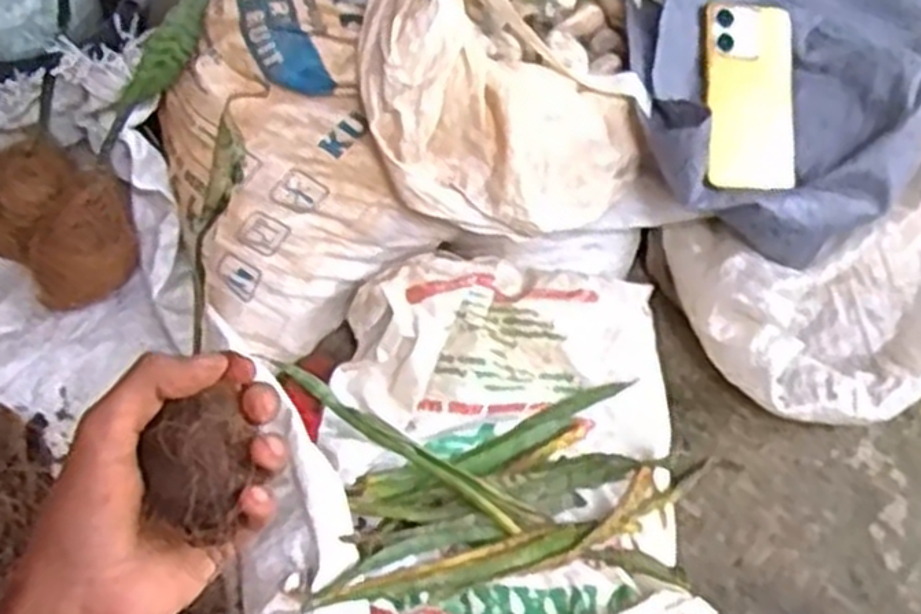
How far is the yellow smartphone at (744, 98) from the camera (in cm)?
87.4
